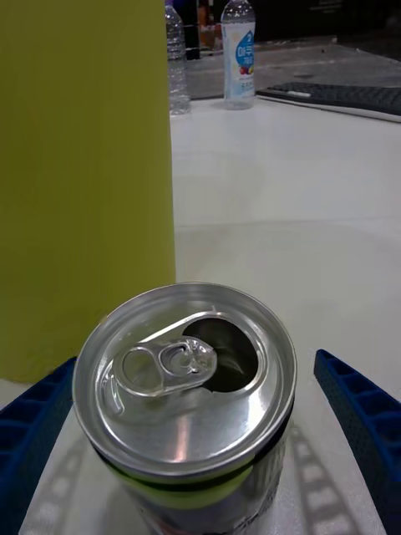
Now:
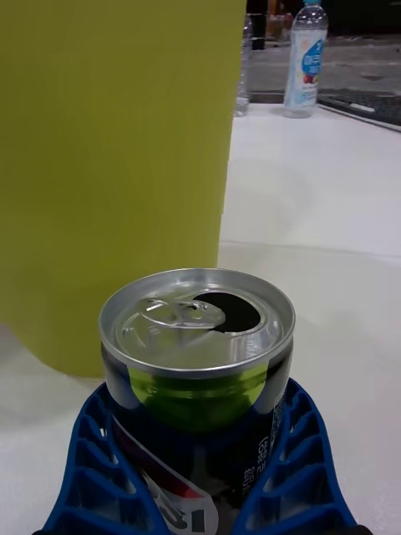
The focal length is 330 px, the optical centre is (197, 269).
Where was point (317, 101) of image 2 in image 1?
[256, 92]
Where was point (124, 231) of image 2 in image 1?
[60, 199]
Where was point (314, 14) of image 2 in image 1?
[240, 7]
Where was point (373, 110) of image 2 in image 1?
[310, 95]
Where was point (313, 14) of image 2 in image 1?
[239, 7]
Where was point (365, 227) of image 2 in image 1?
[318, 197]
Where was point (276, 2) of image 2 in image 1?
[206, 13]
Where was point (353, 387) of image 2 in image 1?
[330, 346]
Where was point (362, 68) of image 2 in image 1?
[294, 69]
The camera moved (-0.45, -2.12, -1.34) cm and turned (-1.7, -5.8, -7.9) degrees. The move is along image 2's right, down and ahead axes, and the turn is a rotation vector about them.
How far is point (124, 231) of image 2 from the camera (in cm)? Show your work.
Same point in image 1: (60, 199)
Lens distortion: small
Corrected for the turn = (60, 199) rotated by (1.7, 5.8, 7.9) degrees = (108, 176)
Shift in y = 176 − 231 = -55 px
Pixels from centre = 176 − 269 = -93 px
Depth = (focal length × move down − pixels from centre × move ahead) / shift = (330 × (-2.12) − (-93) × (-1.34)) / (-55) = (-699.6 − 124.62) / (-55) = -824.22 / (-55) = 15.0 cm
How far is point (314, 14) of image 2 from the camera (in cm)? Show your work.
Same point in image 1: (240, 7)
Lens distortion: too large to triangulate
Estimated depth ≈ 56.8 cm
